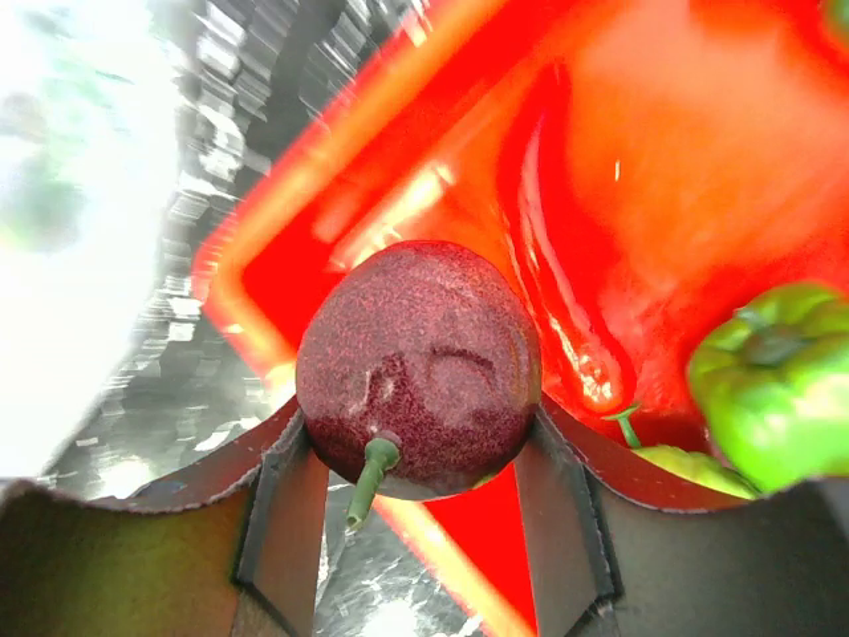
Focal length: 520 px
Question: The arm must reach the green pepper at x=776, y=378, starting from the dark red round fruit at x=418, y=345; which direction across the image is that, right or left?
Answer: right

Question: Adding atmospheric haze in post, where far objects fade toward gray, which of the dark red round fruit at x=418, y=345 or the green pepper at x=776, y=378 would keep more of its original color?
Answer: the dark red round fruit

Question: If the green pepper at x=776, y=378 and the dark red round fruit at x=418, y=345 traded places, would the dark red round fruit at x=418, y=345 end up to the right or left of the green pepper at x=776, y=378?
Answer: right

